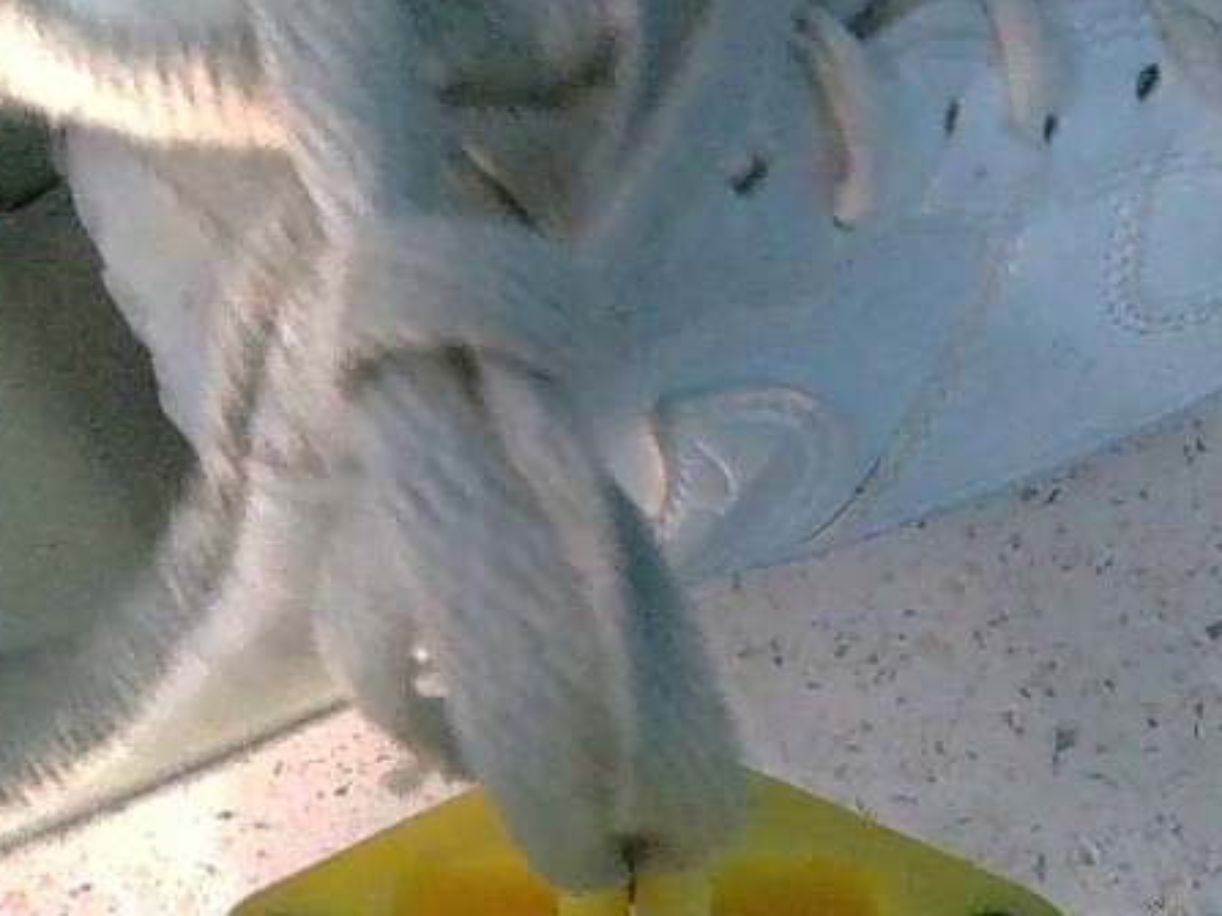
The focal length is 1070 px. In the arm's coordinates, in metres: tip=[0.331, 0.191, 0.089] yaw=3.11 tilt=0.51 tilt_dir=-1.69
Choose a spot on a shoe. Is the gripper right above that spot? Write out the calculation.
Shoe: at (1108, 200)
Going straight down, the gripper lands at: (608, 644)
Error right in the image ≈ 0.052 m
Error up in the image ≈ 0.058 m
Image right, in the arm's axes = (cos(yaw), sin(yaw)) = (cos(3.11), sin(3.11)) = (-1.000, 0.032)
Image up, in the arm's axes = (-sin(yaw), cos(yaw)) = (-0.032, -1.000)
Move = error right · image right + error up · image up = 0.052 · (-1.000, 0.032) + 0.058 · (-0.032, -1.000) = (-0.054, -0.056) m
Target = tip + move = (0.331, 0.191) + (-0.054, -0.056) = (0.277, 0.135) m
Length of the move = √((-0.054)² + (-0.056)²) = 0.078 m
Lined up (within 0.02 m)? 0.078 ≥ 0.02, so no
